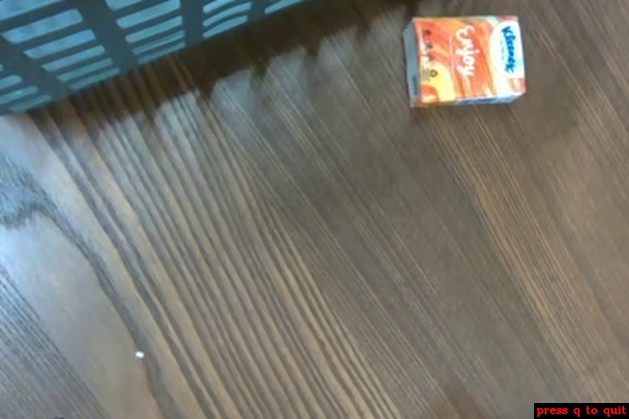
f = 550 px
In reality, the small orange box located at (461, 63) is 53 mm wide.
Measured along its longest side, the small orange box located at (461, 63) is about 78 mm.
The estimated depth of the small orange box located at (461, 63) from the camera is 346 mm.
